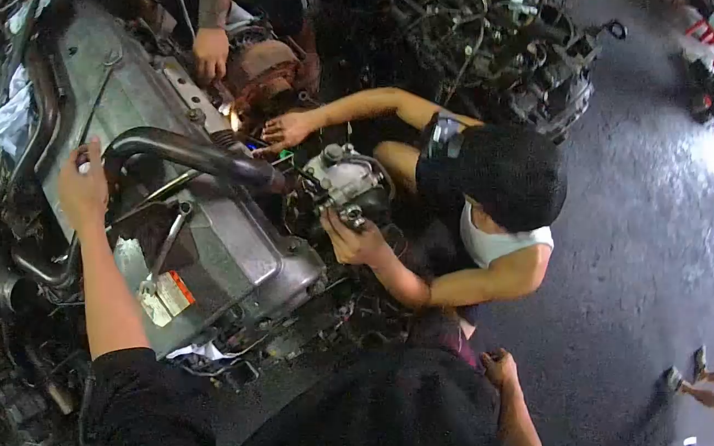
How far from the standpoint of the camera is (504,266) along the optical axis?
0.716 meters

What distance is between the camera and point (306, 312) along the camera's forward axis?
36.75 inches

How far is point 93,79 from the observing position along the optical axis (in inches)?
17.74

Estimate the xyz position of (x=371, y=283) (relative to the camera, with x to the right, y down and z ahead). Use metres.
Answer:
(0.041, 0.164, 0.918)

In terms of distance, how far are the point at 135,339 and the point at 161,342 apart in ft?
0.485

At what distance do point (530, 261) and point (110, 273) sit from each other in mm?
781

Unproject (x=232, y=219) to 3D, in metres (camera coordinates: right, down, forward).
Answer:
(-0.188, -0.009, 0.492)

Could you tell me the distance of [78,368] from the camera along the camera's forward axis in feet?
2.444

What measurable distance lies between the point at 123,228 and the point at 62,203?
12.5cm

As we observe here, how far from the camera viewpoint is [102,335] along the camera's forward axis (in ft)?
1.021

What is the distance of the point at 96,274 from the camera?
340 millimetres

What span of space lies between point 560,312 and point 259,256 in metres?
1.460

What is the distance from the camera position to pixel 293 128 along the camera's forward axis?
0.779m

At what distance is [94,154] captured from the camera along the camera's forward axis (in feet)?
1.219

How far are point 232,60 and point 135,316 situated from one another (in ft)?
2.293

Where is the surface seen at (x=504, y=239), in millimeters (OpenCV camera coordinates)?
(327, 27, 697)

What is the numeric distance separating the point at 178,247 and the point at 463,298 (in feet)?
2.021

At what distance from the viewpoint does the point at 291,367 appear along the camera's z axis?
0.969m
